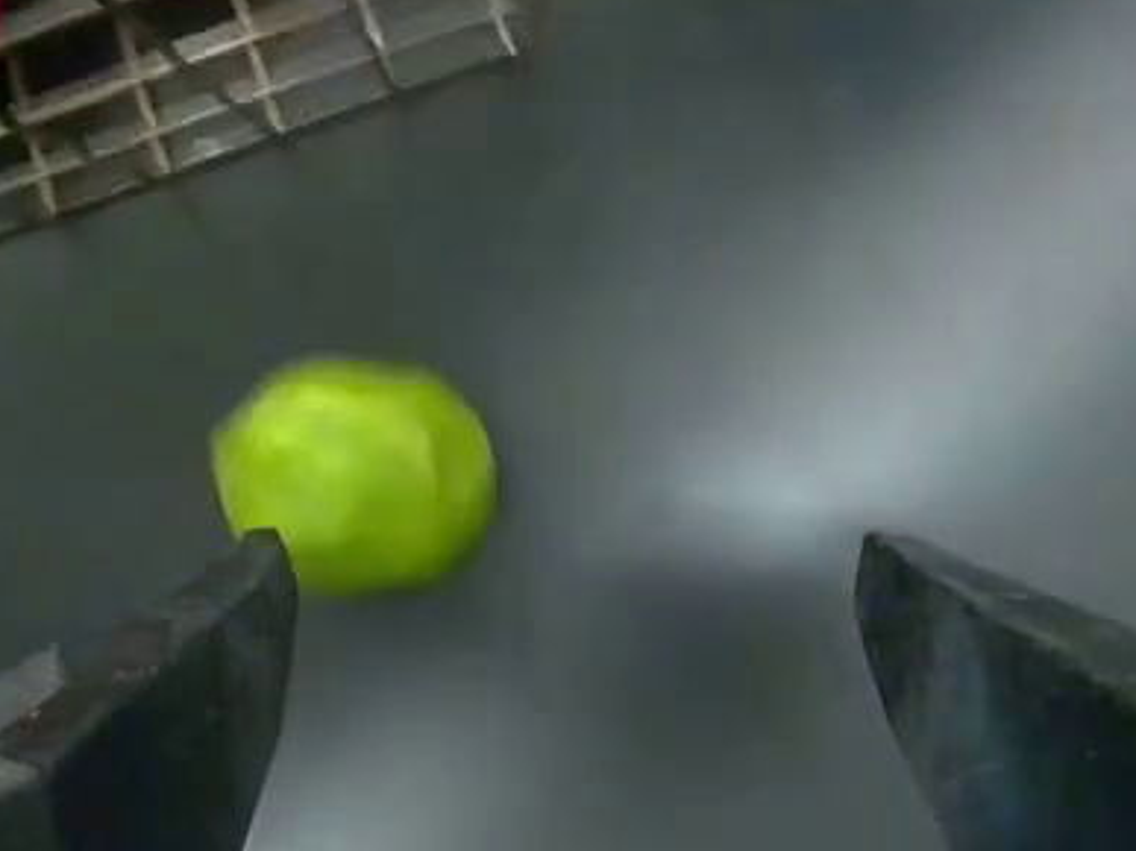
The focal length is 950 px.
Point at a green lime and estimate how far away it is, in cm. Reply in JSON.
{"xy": [356, 473], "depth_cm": 17.2}
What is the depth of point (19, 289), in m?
0.22
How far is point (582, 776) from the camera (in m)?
0.20
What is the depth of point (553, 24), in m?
0.22
